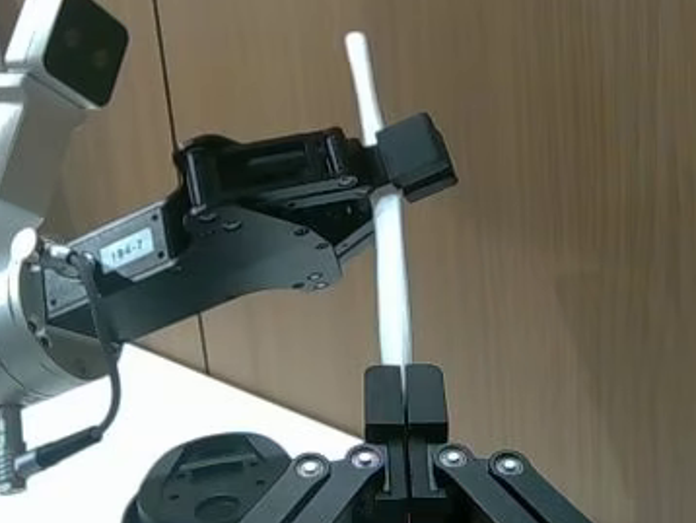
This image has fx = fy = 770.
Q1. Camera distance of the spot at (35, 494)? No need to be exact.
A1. 56 cm.

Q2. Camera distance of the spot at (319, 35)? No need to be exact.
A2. 49 cm.

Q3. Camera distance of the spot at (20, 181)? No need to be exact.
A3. 31 cm.

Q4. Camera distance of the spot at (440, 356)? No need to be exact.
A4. 49 cm.

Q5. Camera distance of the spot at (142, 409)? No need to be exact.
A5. 67 cm.

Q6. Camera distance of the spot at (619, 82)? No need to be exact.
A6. 35 cm.

